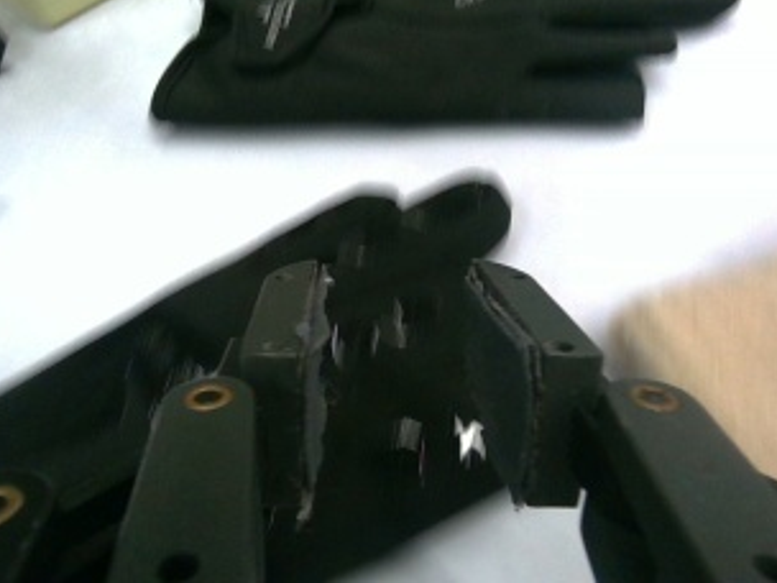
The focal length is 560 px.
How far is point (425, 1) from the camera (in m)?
0.24
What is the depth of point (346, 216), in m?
0.18
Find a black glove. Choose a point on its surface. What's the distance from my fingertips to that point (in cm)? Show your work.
Where the fingertips would meet: at (390, 308), depth ≈ 11.2 cm
Black glove: at (428, 44), depth ≈ 22.4 cm
Ahead = object depth − fingertip depth = 22.4 − 11.2 = 11.2 cm
Right of the fingertips ≈ 2.4 cm
Down from the fingertips ≈ -10.0 cm
Straight-line distance = √(ahead² + right² + down²) = √(11.2² + 2.4² + (-10.0)²) = 15.2 cm
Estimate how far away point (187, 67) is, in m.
0.23
